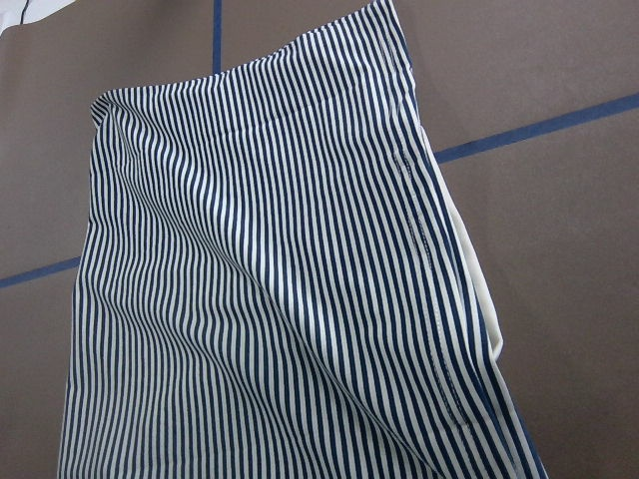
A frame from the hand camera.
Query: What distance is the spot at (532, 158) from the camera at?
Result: approximately 293 mm
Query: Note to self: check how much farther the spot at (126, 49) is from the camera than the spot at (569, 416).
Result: approximately 293 mm
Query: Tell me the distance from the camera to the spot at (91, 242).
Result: approximately 420 mm
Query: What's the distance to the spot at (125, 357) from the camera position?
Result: approximately 359 mm
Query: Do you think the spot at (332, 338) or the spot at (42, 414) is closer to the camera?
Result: the spot at (332, 338)
